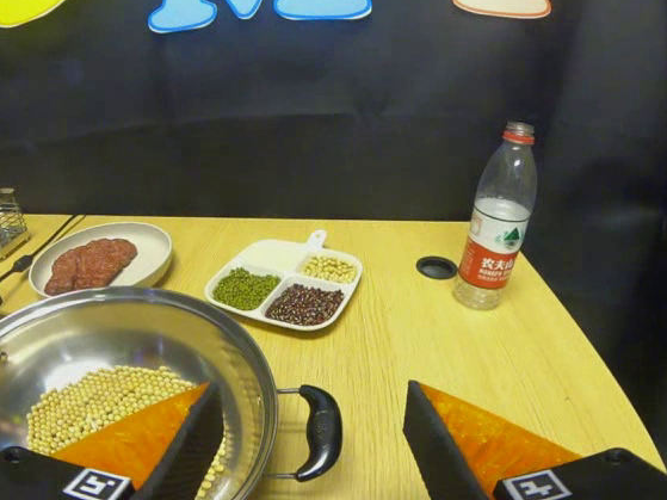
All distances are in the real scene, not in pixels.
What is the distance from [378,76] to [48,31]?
633 mm

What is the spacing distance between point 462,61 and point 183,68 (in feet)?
1.499

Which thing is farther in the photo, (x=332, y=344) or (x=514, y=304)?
(x=514, y=304)

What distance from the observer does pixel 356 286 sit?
47.3 centimetres

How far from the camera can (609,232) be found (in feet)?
2.112

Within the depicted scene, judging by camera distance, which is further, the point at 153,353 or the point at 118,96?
the point at 118,96

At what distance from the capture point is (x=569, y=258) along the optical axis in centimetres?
68.3

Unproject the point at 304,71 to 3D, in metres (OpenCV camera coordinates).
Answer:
(-0.043, -0.317, 0.541)

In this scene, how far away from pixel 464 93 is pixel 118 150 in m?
0.616

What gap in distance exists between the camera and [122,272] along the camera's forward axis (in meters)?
0.470

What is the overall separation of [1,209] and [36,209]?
201mm

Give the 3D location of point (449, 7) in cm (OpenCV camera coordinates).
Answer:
(19.1, -43.3, 47.8)

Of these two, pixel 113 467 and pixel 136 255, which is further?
pixel 136 255

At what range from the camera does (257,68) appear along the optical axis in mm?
537

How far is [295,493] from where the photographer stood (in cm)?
22.3

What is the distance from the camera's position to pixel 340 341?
0.382m

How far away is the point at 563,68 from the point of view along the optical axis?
1.671 ft
